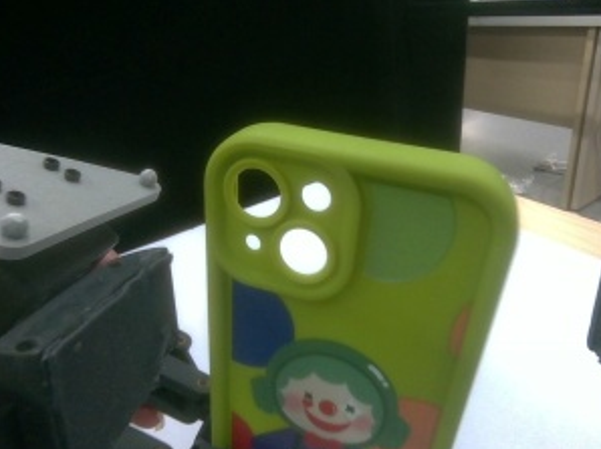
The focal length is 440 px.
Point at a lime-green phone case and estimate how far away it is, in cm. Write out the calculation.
Position in the image: (357, 272)
Opposite edges: (210, 300), (497, 300)
Span in pixels = 497 - 210 = 287 px
Physical span: about 7.6 cm
Depth = focal length * physical span / span in pixels = 440 * 7.6 / 287 = 11.7 cm
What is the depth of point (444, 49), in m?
1.32
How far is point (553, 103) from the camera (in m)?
1.65
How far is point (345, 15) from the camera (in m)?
1.24
